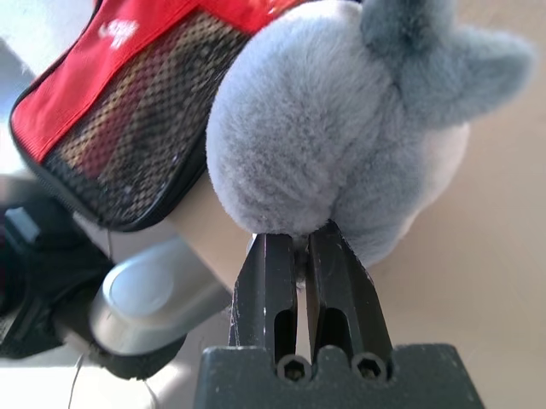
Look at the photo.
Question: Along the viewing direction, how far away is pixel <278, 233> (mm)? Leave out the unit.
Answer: 101

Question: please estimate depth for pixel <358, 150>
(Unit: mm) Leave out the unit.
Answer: 87

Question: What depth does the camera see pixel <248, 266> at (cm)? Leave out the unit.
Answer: 9.3

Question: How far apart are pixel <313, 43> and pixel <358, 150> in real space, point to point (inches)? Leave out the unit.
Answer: 1.1

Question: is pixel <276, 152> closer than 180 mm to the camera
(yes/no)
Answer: yes

